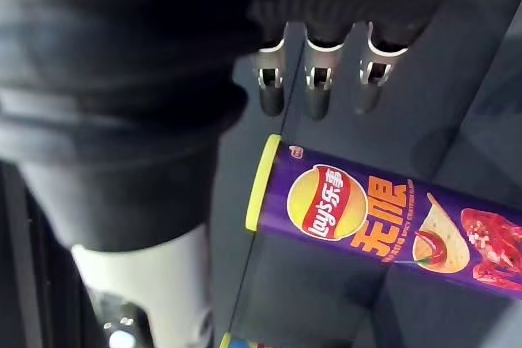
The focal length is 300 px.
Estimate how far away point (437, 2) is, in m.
0.073
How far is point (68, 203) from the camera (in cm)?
5.5
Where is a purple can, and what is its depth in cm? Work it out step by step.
Pixel: (410, 233)
Edges: (405, 264), (427, 184)
Apparent size = √((427 − 405)² + (264 − 184)²) = 83 px
Actual size ≈ 4.9 cm
Distance from the camera = focal length × actual size ÷ apparent size = 300 × 4.9 ÷ 83 = 17.7 cm
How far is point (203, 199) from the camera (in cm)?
6.6
